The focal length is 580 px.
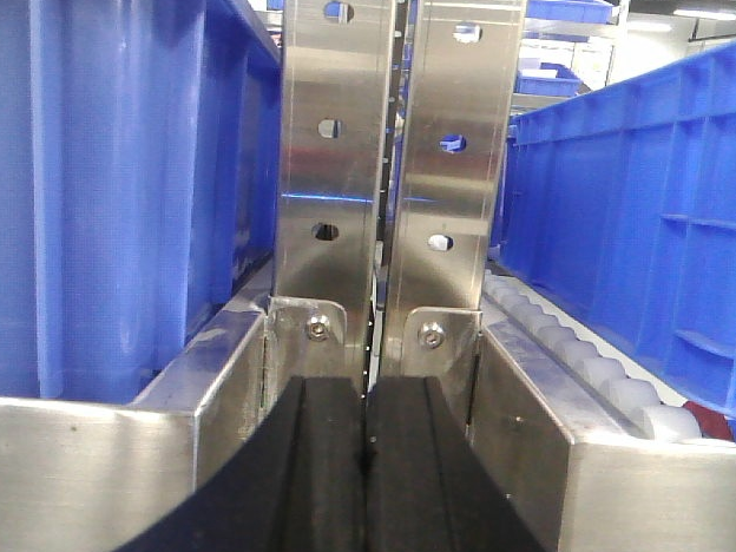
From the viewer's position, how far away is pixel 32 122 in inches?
7.44

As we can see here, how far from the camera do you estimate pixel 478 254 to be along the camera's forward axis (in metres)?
0.273

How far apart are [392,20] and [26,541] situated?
22.9cm

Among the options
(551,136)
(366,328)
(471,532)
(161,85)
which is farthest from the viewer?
(551,136)

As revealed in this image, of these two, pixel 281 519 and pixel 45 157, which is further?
pixel 45 157

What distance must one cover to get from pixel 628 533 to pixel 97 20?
24.3 cm

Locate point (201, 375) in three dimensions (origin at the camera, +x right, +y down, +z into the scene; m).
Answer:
(-0.057, 0.034, 0.199)

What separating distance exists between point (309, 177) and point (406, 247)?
57 mm

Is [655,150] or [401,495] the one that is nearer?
[401,495]

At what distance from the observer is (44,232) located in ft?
0.650

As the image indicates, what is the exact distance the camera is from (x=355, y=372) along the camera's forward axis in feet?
0.998

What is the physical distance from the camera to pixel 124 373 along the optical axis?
0.226 m

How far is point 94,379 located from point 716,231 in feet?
0.899

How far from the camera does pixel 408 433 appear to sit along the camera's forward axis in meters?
0.090

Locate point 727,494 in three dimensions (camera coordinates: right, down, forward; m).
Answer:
(0.115, 0.070, 0.193)

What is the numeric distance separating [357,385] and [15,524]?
153 mm

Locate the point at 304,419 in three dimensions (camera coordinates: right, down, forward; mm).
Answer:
(-10, 23, 95)

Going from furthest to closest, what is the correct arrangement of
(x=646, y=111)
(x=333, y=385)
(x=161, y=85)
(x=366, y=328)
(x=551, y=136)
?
(x=551, y=136) > (x=646, y=111) > (x=366, y=328) > (x=161, y=85) > (x=333, y=385)

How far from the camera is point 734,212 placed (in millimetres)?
262

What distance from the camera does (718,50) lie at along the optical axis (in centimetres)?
26.1

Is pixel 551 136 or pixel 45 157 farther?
pixel 551 136

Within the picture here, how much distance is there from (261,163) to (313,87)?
0.643ft

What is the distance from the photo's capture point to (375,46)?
24.6cm
